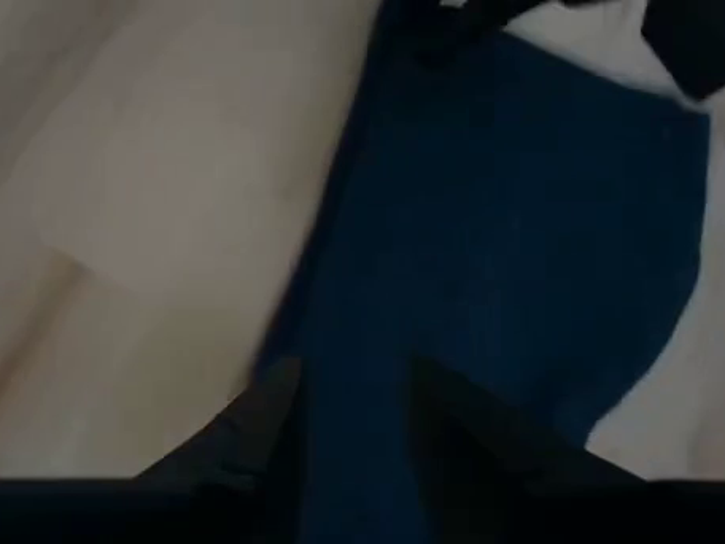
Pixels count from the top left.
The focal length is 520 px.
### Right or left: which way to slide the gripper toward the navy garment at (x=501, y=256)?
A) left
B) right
B

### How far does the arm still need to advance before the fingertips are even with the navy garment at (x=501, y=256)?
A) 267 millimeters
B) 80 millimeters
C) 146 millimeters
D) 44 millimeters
C

